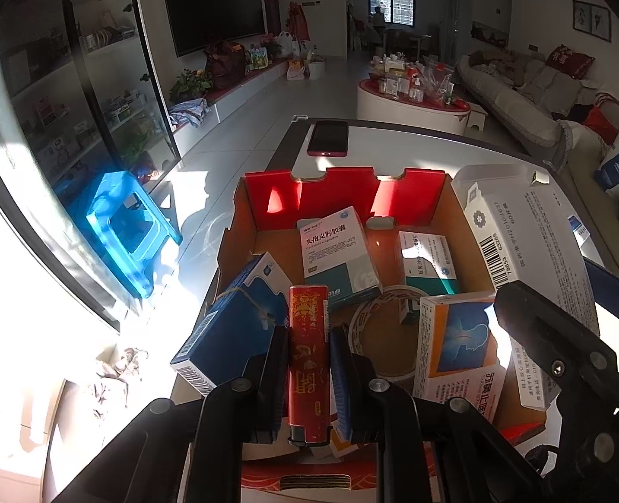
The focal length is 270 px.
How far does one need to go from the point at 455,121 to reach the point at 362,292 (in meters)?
1.527

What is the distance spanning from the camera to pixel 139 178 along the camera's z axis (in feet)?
3.865

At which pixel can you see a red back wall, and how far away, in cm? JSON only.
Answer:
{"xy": [345, 191], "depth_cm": 29.2}

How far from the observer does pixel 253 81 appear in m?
2.209

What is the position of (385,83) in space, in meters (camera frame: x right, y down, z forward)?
(0.437, -0.969, 1.247)

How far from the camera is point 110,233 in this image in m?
0.702

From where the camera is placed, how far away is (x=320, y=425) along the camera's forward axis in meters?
0.090

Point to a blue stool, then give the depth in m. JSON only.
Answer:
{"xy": [131, 230], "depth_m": 1.030}

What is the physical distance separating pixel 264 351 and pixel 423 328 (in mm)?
108

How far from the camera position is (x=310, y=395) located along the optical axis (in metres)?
0.096

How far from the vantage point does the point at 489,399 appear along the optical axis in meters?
0.144

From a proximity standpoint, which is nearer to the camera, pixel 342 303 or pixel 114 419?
pixel 342 303

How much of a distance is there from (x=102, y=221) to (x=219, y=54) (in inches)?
68.63

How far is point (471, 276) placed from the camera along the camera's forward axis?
0.230 meters

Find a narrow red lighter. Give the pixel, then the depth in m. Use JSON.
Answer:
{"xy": [309, 355], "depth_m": 0.104}

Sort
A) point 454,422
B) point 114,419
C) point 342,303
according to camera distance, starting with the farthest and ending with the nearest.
point 114,419
point 342,303
point 454,422

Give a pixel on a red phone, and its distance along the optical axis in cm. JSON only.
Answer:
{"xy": [328, 137], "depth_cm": 49.2}

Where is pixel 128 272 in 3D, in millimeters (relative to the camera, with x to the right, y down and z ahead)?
(-664, 69, 804)

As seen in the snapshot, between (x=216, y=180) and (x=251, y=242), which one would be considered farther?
(x=216, y=180)

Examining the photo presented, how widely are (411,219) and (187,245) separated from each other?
0.998 metres

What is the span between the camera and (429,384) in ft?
0.477
